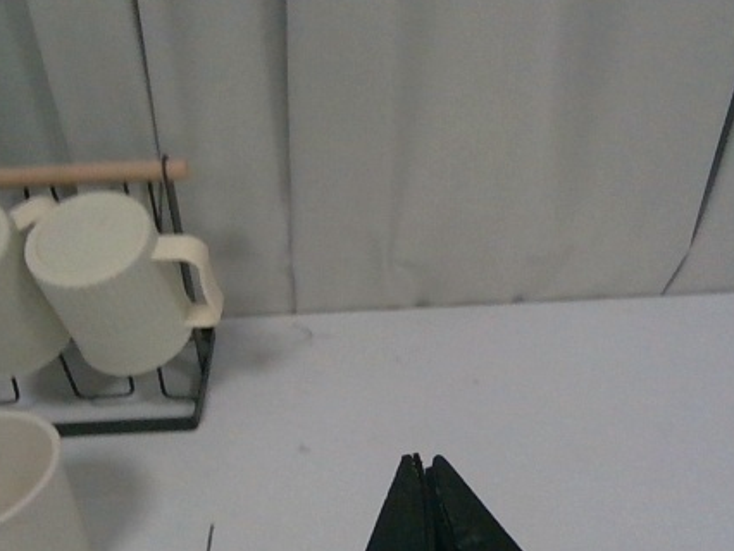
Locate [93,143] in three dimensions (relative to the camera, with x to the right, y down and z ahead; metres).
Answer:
(-0.201, -0.097, 0.503)

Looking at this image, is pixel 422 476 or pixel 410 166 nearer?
pixel 422 476

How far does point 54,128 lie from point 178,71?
0.111m

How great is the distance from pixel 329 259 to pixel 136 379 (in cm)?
18.5

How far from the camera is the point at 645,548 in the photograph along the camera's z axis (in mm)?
398

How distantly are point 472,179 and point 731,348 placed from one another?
25.9cm

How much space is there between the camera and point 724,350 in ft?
1.879

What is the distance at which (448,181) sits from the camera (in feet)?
1.807

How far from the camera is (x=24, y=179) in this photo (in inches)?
17.58

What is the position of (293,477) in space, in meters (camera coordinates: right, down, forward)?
(-0.049, 0.135, 0.447)

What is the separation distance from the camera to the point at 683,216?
1.911 ft

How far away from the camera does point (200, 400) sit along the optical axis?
50.0 centimetres

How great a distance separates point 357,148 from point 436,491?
17.71 inches

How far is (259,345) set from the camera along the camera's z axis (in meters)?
0.584

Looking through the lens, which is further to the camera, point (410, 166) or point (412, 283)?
point (412, 283)

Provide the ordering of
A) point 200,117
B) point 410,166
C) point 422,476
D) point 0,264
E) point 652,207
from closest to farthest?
point 422,476 < point 0,264 < point 200,117 < point 410,166 < point 652,207

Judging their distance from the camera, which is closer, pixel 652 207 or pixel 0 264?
pixel 0 264

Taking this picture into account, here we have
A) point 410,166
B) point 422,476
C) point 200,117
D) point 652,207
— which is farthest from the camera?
point 652,207

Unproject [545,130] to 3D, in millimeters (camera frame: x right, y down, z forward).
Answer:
(135, -110, 532)

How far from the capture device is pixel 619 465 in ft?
1.505

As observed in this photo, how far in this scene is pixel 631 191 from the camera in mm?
566

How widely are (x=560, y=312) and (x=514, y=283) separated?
2.02 inches

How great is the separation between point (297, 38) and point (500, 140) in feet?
0.566
